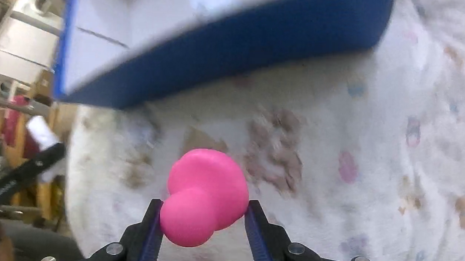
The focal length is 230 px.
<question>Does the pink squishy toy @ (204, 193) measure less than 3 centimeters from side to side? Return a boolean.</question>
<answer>False</answer>
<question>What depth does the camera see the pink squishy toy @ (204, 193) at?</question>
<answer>Approximately 0.107 meters.</answer>
